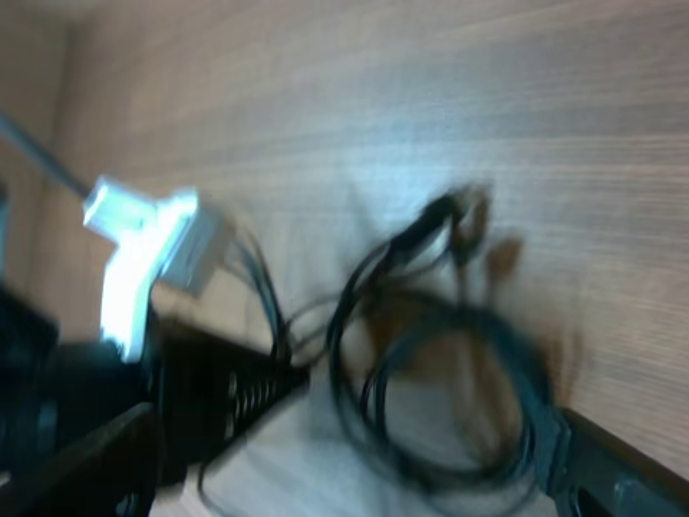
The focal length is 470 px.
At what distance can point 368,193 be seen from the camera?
28.7 centimetres

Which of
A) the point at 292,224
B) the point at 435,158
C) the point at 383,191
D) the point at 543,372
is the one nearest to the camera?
the point at 543,372

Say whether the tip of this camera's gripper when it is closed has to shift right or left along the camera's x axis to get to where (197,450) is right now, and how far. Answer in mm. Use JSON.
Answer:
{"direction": "left", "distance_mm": 68}

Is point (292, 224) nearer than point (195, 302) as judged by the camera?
Yes

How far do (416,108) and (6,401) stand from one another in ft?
0.781

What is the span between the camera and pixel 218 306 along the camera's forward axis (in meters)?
0.386

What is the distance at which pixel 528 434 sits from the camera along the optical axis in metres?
0.205

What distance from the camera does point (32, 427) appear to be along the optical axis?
17.9 cm

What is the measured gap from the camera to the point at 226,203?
395mm

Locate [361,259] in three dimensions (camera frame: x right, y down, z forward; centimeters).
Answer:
(1.0, 0.0, 28.4)

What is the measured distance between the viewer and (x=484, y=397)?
22.1cm

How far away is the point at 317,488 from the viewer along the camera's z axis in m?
0.288

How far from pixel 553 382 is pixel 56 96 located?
0.883m

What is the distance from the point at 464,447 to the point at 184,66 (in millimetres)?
444

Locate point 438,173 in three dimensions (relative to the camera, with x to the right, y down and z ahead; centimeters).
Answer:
(5.2, -4.7, 25.3)

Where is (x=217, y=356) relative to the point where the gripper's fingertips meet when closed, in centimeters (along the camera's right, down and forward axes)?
(-6.1, 1.1, 12.4)

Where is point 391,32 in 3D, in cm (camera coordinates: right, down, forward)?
(2.9, -14.1, 28.9)

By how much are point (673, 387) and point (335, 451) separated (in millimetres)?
184

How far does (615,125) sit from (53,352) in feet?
0.832

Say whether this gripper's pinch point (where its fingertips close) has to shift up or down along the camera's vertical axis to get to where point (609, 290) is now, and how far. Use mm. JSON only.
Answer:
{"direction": "up", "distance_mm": 21}

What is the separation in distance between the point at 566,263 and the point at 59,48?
2.909 feet

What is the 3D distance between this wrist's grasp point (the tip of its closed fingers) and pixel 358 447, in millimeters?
191

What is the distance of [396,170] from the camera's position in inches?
10.77

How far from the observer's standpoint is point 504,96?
23.1cm

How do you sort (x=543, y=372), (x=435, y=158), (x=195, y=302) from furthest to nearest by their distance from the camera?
(x=195, y=302) > (x=435, y=158) > (x=543, y=372)

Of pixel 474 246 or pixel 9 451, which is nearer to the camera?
pixel 9 451

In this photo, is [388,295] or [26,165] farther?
[26,165]
